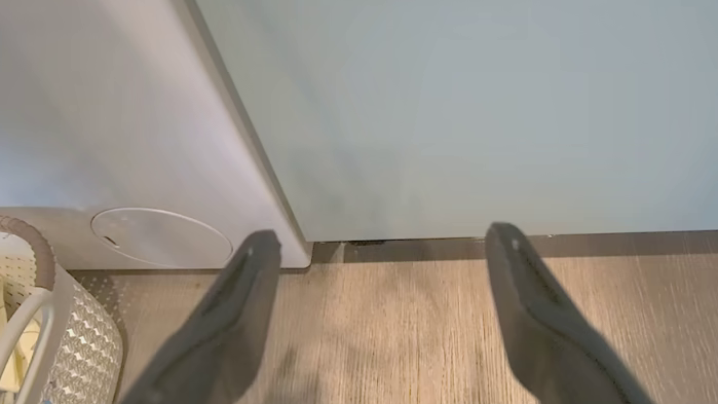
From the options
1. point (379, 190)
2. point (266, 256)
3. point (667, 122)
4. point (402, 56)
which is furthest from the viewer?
point (379, 190)

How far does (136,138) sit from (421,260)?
276mm

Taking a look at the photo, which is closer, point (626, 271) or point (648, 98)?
point (648, 98)

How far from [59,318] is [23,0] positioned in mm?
231

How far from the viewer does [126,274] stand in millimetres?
512

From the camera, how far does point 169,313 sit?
1.617ft

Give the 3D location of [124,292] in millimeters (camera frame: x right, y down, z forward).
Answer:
(-228, 89, 504)

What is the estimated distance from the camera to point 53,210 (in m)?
0.39

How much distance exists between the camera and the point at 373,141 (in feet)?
0.97

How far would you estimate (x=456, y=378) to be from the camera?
1.380 ft

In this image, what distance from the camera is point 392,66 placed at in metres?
0.24

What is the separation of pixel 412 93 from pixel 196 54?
11.0 centimetres

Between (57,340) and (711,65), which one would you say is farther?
(57,340)

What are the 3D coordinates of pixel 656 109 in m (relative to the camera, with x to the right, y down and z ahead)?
(0.164, -0.050, 0.261)

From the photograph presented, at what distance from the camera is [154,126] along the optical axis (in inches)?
11.65

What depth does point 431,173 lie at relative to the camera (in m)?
0.32

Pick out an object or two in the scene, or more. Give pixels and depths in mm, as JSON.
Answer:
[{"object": "pale-green cabinet door", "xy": [552, 13], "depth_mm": 212}, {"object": "basket", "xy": [69, 354], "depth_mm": 375}, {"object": "white washing machine", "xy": [36, 67], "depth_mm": 257}]

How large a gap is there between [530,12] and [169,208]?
285 mm
